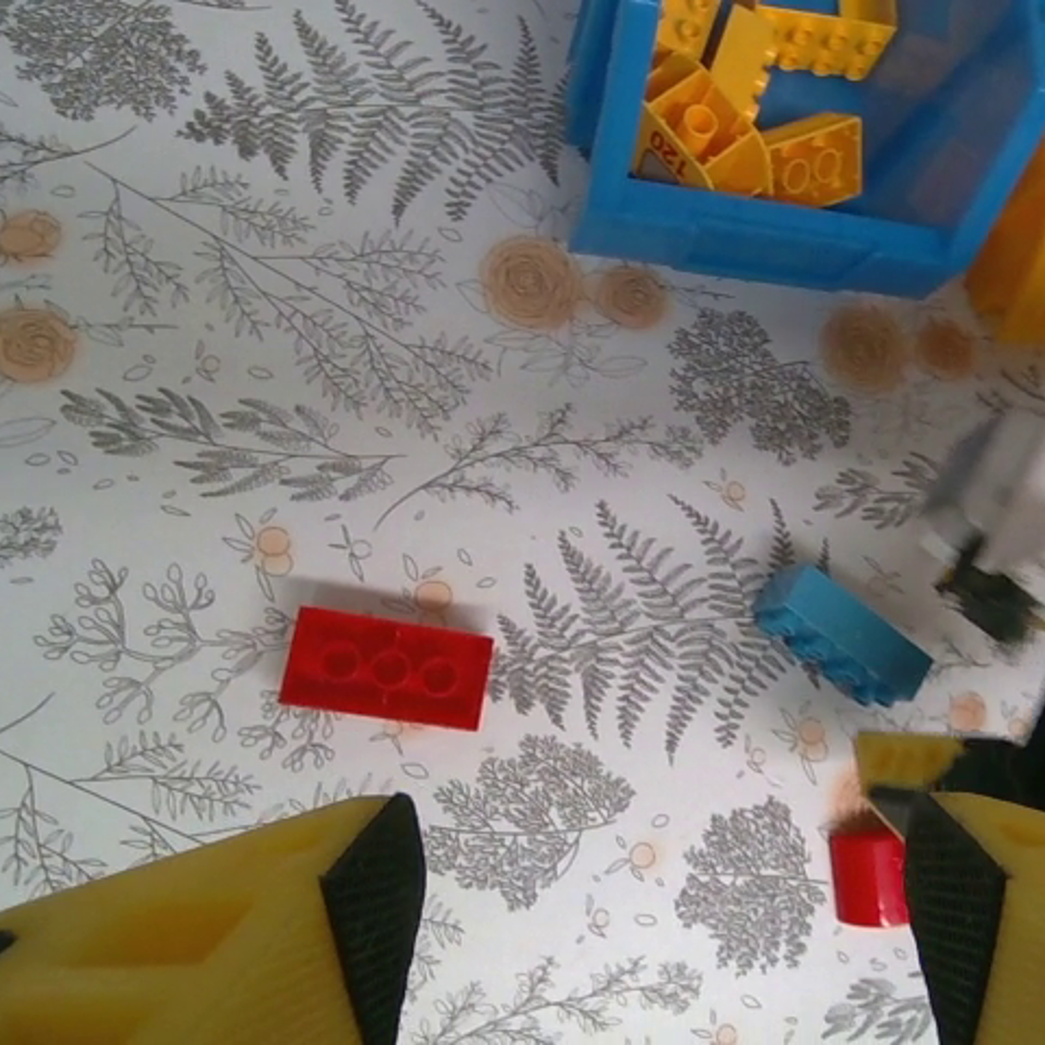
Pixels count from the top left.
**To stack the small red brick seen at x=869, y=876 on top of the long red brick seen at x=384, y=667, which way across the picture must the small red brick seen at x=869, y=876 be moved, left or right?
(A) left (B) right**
A

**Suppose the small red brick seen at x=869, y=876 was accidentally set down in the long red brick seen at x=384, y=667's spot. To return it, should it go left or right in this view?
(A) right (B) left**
A

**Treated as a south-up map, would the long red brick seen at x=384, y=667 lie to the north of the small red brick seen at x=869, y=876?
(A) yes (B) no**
B

